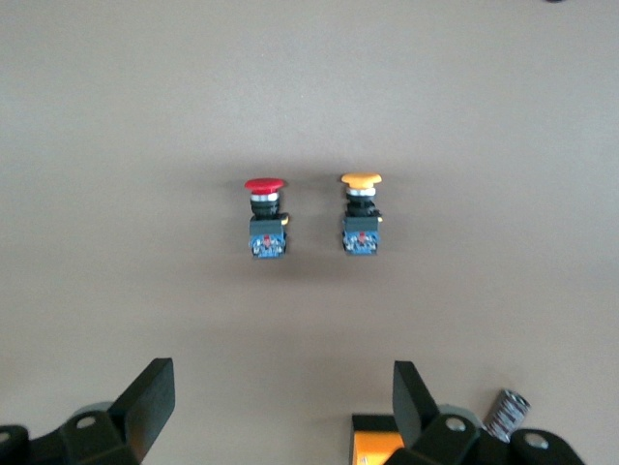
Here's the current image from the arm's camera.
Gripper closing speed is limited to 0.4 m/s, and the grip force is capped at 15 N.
Prompt: Work out how far the spot at pixel (448, 122) is from the camera's viewpoint. Give it in cm.
Response: 37.5 cm

Prompt: hey which is further back, the spot at pixel (553, 431) or the spot at pixel (67, 24)
Response: the spot at pixel (553, 431)

Prompt: How long would a straight line from the spot at pixel (448, 122) to the spot at pixel (553, 431) be? Give it in cm.
Response: 40.8 cm

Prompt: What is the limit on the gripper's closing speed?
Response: 0.4 m/s

Prompt: Compute the norm of the vector from the red-capped button at (266, 214) to the spot at pixel (37, 308). Give it in cm.
Response: 29.3 cm

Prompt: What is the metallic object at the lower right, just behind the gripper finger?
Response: a ridged silver cylinder

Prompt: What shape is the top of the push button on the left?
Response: It is a round, flat mushroom-like cap.

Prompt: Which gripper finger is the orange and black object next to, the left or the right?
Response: Right

